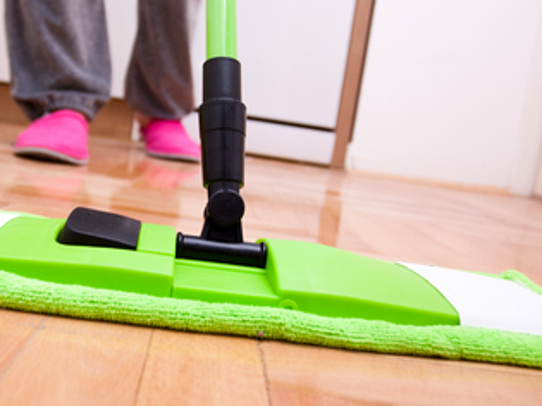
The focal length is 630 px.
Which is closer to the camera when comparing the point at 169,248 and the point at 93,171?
the point at 169,248

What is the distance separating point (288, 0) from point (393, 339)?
4.52ft

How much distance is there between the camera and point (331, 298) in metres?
0.38

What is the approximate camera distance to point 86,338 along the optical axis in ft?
1.05

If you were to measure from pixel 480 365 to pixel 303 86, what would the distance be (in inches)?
52.5

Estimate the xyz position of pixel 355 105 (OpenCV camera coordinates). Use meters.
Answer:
(0.21, -0.26, 1.69)

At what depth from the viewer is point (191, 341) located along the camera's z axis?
1.13 feet

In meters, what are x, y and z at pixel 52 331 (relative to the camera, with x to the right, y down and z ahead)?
(-0.12, 0.07, 0.32)

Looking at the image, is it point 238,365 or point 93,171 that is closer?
point 238,365

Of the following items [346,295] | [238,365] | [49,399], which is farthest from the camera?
[346,295]

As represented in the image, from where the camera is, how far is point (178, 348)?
0.33 meters

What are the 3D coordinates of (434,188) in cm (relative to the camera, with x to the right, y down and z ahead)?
(41, -4, 169)

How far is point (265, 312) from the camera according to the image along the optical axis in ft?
1.18

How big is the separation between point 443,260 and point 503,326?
0.27m

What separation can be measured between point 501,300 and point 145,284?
23 centimetres

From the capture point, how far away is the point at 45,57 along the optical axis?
98 centimetres

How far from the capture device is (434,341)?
0.37 metres

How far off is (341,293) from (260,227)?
0.32 meters

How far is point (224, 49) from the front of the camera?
0.49 meters

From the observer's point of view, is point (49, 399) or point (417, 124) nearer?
point (49, 399)

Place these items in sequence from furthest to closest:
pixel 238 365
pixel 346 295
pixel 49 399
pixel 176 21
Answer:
pixel 176 21 → pixel 346 295 → pixel 238 365 → pixel 49 399

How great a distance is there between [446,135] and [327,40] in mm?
406

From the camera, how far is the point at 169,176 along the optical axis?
98cm
